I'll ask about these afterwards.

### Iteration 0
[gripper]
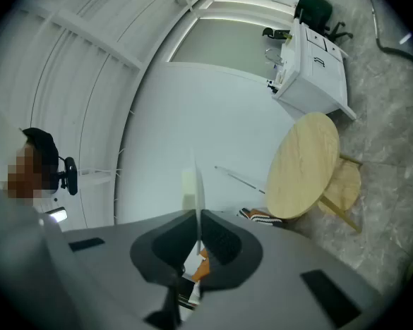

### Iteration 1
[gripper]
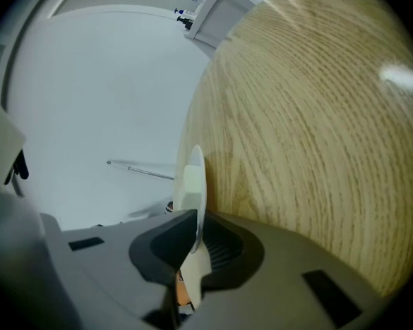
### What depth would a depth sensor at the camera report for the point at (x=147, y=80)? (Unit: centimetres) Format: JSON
{"value_cm": 49.5}

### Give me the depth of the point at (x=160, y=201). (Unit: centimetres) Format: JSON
{"value_cm": 88.3}

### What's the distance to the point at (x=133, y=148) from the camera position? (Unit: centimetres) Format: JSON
{"value_cm": 63.6}

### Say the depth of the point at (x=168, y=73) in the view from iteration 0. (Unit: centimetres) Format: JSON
{"value_cm": 118.2}

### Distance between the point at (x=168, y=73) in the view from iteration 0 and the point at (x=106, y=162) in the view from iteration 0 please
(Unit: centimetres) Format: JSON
{"value_cm": 172.1}

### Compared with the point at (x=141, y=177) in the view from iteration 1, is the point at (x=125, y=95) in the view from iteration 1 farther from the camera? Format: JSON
{"value": false}

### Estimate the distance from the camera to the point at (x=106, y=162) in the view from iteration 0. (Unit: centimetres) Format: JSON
{"value_cm": 136.5}

